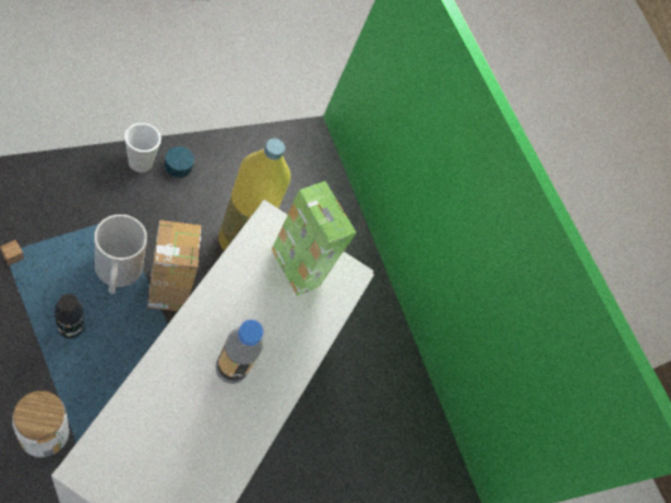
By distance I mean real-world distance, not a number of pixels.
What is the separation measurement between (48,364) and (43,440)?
0.602ft

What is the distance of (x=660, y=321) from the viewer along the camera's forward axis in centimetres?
237.7

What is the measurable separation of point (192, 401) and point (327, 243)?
282 millimetres

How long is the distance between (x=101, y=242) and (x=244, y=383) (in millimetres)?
437

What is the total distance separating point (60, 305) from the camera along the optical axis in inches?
42.83

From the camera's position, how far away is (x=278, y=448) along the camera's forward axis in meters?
1.202

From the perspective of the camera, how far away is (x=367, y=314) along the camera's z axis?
1.373 m

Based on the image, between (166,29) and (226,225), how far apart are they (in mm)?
1324

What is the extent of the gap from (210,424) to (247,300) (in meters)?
0.191

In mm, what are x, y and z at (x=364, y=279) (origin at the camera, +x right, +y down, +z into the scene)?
(44, 44, 1106)

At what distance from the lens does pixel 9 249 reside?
1187 mm

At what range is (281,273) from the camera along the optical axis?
3.501 ft

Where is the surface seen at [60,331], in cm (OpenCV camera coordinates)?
(-46.8, 13.6, 115.9)

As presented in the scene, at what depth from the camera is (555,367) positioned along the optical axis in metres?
1.041

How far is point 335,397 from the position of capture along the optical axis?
1275 millimetres

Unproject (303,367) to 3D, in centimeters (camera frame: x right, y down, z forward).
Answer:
(-4.6, 16.6, 100.9)

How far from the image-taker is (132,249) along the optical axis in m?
1.282
